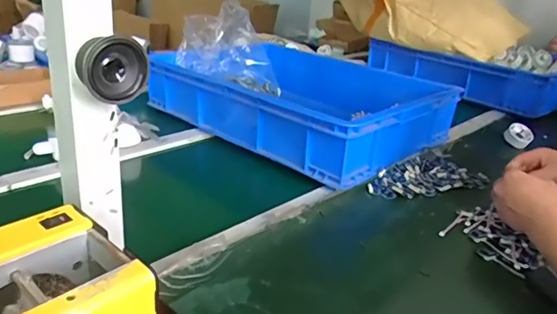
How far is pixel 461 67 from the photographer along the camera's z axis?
1.269 meters

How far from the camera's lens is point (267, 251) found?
0.583 meters

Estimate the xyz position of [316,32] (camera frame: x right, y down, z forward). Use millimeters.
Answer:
(174, -564, 2076)

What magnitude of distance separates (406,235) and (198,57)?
0.646m

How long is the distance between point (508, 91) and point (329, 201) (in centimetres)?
83.0

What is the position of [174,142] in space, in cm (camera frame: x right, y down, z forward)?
(-20.8, -2.8, 91.7)

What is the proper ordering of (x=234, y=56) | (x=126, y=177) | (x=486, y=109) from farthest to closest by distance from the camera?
(x=486, y=109)
(x=234, y=56)
(x=126, y=177)

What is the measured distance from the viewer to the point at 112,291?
0.978ft

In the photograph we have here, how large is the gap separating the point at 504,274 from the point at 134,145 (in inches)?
26.25

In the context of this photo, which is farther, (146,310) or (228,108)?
(228,108)

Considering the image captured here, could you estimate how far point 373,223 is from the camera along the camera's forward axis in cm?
68.5

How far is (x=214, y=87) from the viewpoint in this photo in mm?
899

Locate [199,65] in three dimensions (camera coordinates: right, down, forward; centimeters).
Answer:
(-18.4, -21.4, 106.5)

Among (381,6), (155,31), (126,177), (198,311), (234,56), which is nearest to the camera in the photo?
(198,311)

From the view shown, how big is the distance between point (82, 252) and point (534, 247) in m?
0.568

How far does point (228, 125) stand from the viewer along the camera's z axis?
0.924m

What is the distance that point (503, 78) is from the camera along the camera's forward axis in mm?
1240

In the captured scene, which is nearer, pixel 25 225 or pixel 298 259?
pixel 25 225

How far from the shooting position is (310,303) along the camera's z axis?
1.696 feet

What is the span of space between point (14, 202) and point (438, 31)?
1211mm

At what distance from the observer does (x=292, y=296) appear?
523 mm

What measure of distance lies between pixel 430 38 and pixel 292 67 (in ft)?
1.437

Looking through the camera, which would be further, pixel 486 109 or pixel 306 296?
pixel 486 109
